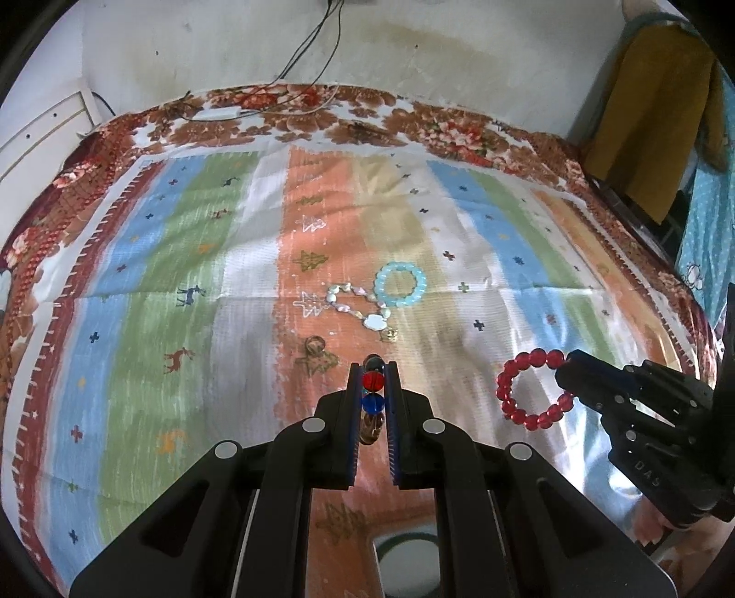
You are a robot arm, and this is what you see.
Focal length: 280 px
The camera sees the white charm near (375, 322) at a depth of 29.5 centimeters.
Comparing the striped cloth near (152, 294) with the spot at (358, 60), the object at greater depth is the spot at (358, 60).
Relative to the camera, the spot at (478, 468) sits at a depth of 5.6 centimeters.
From the viewpoint of this photo, the spot at (246, 427) is 20.1 centimeters away.
